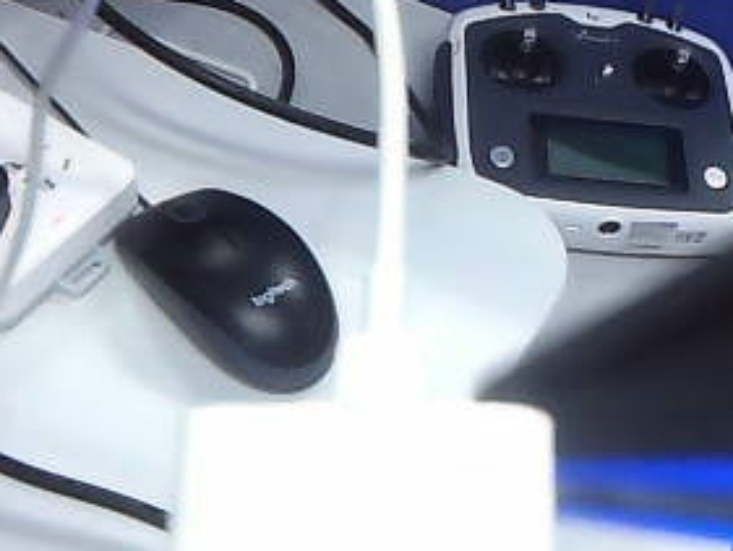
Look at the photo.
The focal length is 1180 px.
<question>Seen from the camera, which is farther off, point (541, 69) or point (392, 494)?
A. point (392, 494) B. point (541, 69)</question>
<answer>B.</answer>
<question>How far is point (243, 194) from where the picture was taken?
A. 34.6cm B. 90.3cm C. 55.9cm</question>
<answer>C.</answer>
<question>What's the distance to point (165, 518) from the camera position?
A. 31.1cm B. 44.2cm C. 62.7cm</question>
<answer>B.</answer>
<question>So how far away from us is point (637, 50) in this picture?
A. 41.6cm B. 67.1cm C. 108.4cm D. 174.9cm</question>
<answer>B.</answer>
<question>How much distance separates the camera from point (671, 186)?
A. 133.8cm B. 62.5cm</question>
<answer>B.</answer>
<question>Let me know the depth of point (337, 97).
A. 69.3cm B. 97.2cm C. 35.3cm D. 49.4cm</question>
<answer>A.</answer>
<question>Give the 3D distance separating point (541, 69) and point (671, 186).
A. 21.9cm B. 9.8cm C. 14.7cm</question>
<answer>B.</answer>
